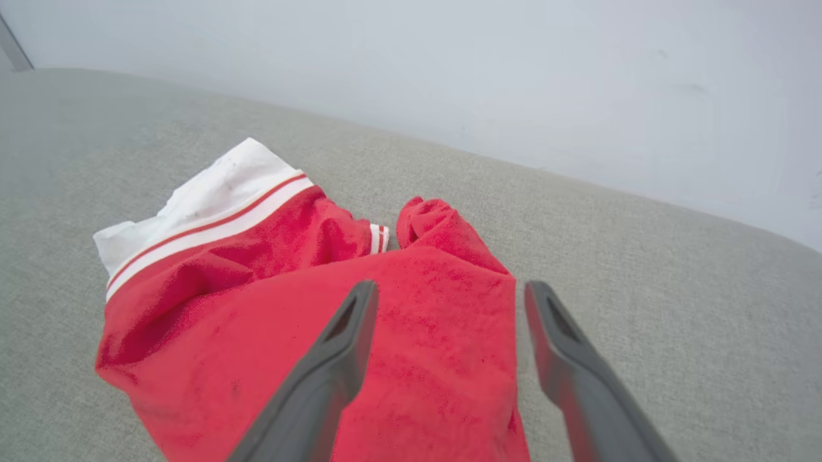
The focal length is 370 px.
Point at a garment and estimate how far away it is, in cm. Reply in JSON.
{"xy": [237, 269], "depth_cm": 21.6}
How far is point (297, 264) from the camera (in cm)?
24.4
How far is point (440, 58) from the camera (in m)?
0.489
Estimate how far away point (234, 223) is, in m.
0.253
